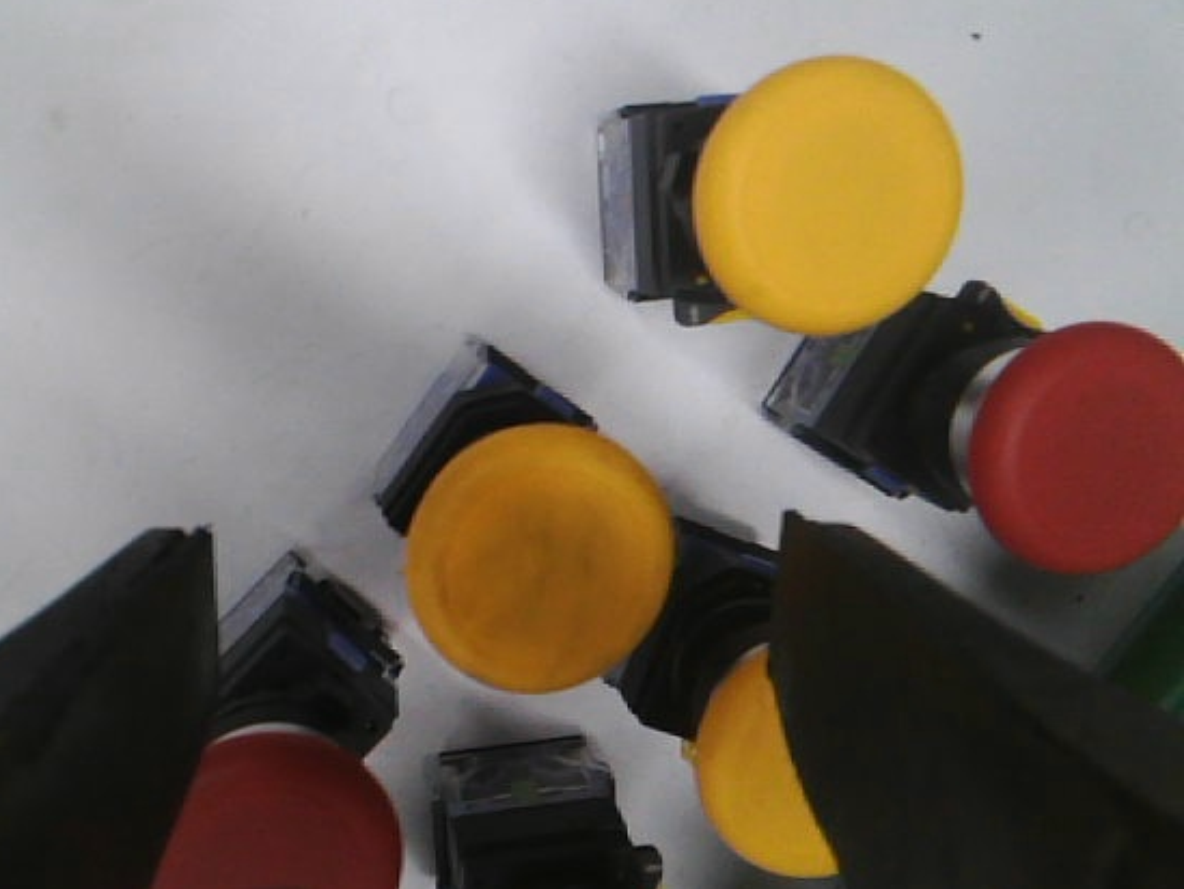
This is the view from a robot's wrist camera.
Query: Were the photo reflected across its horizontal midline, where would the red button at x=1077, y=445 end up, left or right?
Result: Right.
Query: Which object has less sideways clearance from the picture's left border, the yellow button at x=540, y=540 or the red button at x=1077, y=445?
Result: The yellow button.
